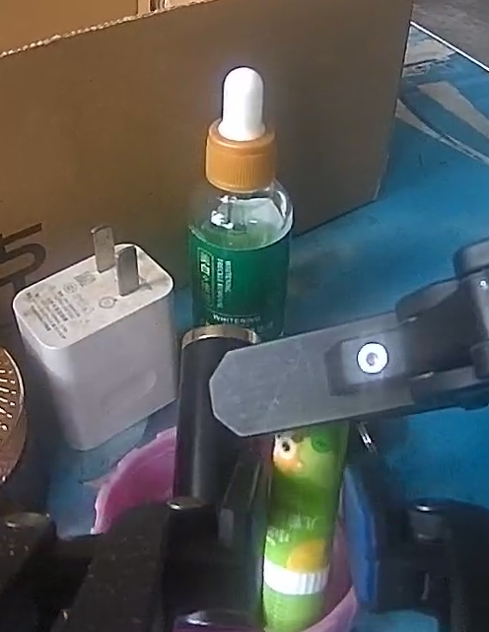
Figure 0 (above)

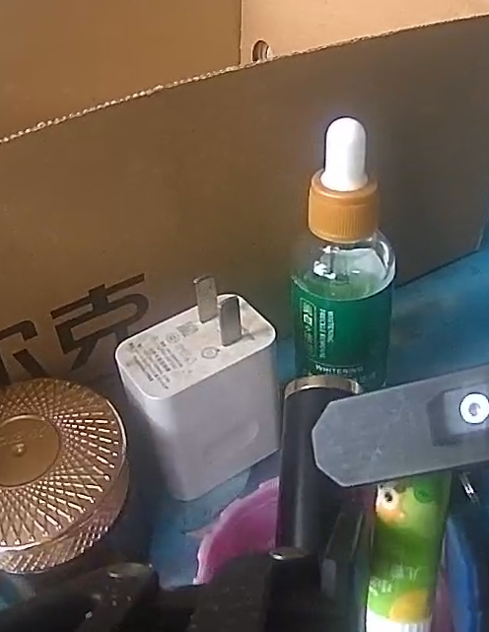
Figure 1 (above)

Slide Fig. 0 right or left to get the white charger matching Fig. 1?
Right
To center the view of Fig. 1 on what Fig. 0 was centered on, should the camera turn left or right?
Right
